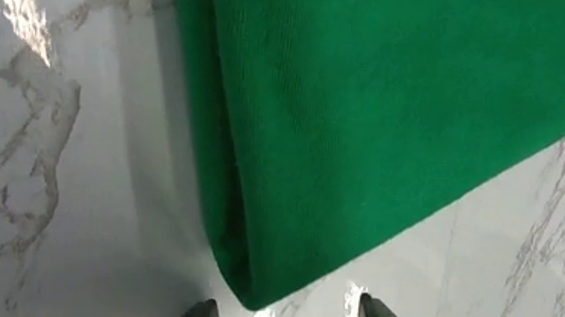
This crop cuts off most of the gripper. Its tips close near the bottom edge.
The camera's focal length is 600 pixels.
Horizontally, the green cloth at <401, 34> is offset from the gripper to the right.
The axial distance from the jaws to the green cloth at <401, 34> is 1.6 inches.
